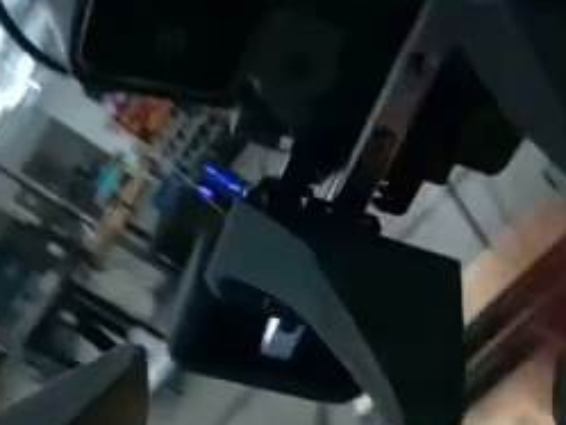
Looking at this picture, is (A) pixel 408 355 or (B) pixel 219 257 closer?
(A) pixel 408 355

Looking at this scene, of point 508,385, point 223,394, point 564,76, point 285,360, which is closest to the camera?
point 564,76

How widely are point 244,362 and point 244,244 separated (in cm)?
4.8

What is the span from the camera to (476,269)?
0.770m

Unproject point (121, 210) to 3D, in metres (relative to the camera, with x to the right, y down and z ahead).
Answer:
(-1.008, -0.009, 4.607)

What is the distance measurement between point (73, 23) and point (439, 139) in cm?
9.2

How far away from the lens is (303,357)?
0.702 feet

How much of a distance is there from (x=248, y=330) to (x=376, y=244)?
0.168 feet

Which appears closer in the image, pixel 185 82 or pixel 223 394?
pixel 185 82

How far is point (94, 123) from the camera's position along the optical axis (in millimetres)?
4870

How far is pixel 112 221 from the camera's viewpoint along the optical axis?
458.3 centimetres

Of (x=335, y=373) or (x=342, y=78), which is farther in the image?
(x=335, y=373)

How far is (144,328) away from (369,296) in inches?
177.03

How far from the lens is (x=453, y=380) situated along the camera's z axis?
0.134 meters

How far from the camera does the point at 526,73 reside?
110mm

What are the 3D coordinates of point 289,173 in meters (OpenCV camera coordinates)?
(0.002, -0.010, 0.189)

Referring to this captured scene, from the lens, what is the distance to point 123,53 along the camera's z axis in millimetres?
172

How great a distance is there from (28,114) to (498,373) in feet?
15.020

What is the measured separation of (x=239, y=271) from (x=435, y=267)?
4.7cm

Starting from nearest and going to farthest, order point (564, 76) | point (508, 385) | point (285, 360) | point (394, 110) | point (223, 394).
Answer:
point (564, 76) < point (394, 110) < point (285, 360) < point (508, 385) < point (223, 394)

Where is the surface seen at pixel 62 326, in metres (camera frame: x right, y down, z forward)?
(-1.245, 0.644, 4.126)

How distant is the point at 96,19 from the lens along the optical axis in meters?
0.167

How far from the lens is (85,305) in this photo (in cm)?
428.8
